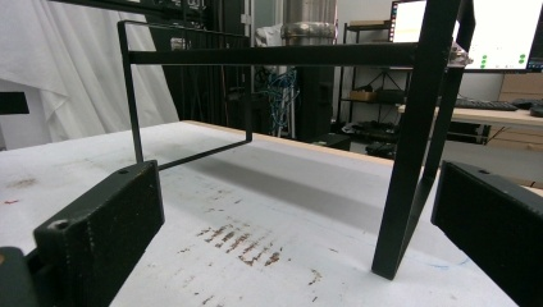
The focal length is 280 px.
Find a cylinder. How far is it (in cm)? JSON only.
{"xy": [310, 28], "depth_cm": 19.6}
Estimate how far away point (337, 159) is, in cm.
42.5
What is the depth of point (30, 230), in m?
0.234
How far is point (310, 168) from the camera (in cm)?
38.8
